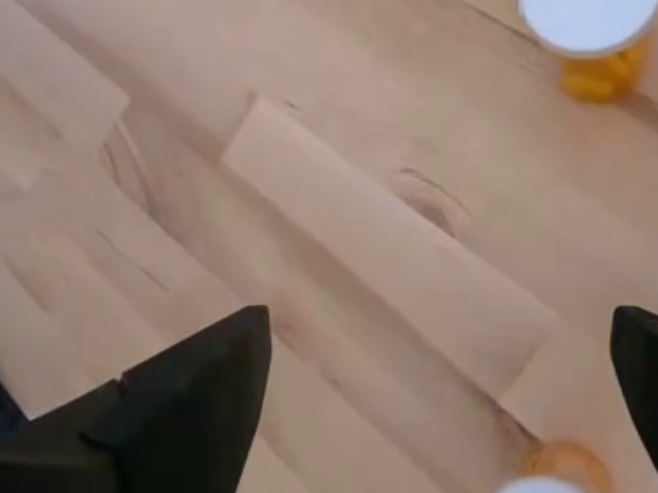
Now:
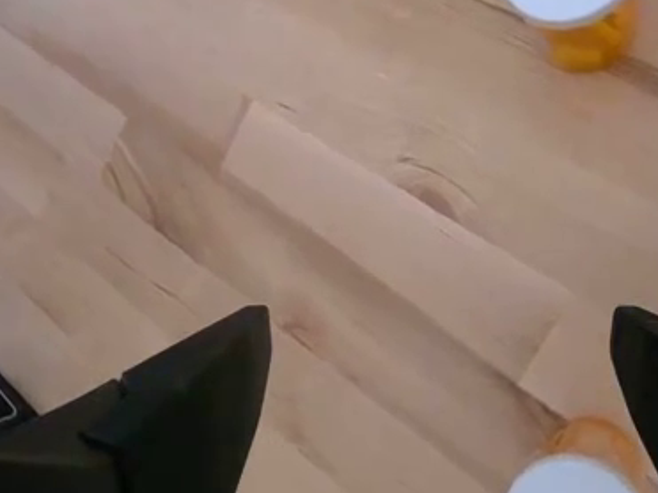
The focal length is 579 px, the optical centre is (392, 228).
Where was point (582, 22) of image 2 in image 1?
[599, 53]
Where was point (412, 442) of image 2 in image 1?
[388, 452]
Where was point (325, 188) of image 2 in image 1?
[324, 191]
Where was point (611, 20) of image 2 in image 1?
[624, 55]
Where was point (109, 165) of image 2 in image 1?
[106, 146]
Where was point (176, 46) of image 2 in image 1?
[187, 34]
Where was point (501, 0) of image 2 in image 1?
[519, 24]
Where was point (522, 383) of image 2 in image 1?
[503, 404]
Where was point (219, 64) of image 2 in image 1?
[229, 57]
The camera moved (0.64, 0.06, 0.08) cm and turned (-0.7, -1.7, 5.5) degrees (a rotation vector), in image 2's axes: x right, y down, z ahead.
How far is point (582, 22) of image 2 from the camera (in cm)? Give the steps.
In image 1: (599, 53)
Lens distortion: small
Without the rotation = (599, 53) rotated by (0.7, 1.7, -5.5) degrees = (601, 23)
Parallax in x = 601 - 582 = 19 px
Pixels from centre = 601 - 392 = 209 px
Depth = (focal length * move right - pixels from centre * move ahead) / parallax = (579 * 0.64 - 209 * 0.08) / 19 = (370.56 - 16.72) / 19 = 353.84 / 19 = 18.6 cm
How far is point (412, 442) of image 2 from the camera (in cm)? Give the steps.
In image 1: (388, 452)
Lens distortion: small
Without the rotation = (388, 452) rotated by (0.7, 1.7, -5.5) degrees = (426, 443)
Parallax in x = 426 - 412 = 14 px
Pixels from centre = 426 - 392 = 34 px
Depth = (focal length * move right - pixels from centre * move ahead) / parallax = (579 * 0.64 - 34 * 0.08) / 14 = (370.56 - 2.72) / 14 = 367.84 / 14 = 26.3 cm
